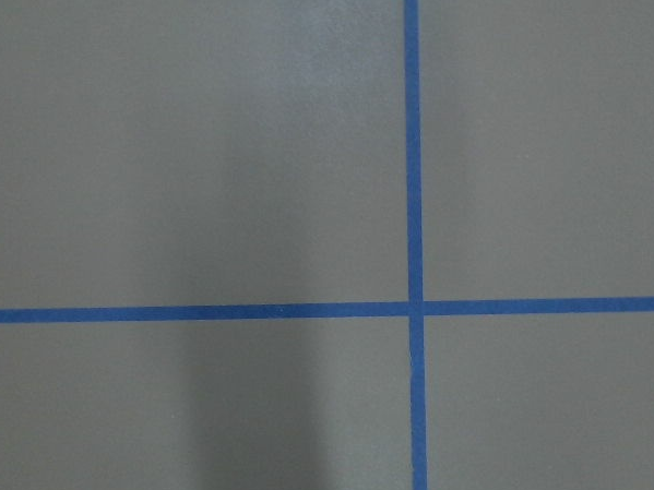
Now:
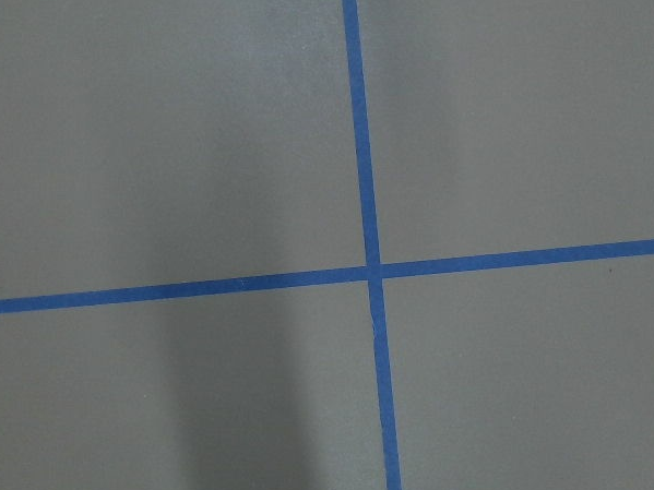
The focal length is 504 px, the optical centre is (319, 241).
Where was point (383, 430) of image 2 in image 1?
[414, 470]
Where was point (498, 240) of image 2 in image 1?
[544, 286]
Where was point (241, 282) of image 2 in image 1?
[282, 307]
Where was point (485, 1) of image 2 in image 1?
[547, 46]
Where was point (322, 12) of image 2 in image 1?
[383, 45]
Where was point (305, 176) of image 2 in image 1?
[353, 206]
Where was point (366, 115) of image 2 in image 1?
[419, 150]
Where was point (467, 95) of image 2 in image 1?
[523, 138]
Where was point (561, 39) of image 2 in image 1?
[621, 89]
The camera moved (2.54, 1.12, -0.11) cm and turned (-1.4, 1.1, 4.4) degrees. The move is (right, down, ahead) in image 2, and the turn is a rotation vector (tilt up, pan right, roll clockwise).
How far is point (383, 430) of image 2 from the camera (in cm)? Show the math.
Same point in image 1: (414, 470)
Lens distortion: small
With the camera's turn undone = (414, 470) rotated by (1.4, -1.1, -4.4) degrees = (420, 447)
Parallax in x = 420 - 383 = 37 px
Pixels from centre = 420 - 319 = 101 px
Depth = (focal length * move right - pixels from centre * move ahead) / parallax = (504 * 2.54 - 101 * (-0.11)) / 37 = (1280.16 - (-11.11)) / 37 = 1291.27 / 37 = 34.9 cm
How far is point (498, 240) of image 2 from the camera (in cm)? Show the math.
Same point in image 1: (544, 286)
Lens distortion: small
With the camera's turn undone = (544, 286) rotated by (1.4, -1.1, -4.4) degrees = (534, 256)
Parallax in x = 534 - 498 = 36 px
Pixels from centre = 534 - 319 = 215 px
Depth = (focal length * move right - pixels from centre * move ahead) / parallax = (504 * 2.54 - 215 * (-0.11)) / 36 = (1280.16 - (-23.65)) / 36 = 1303.81 / 36 = 36.2 cm
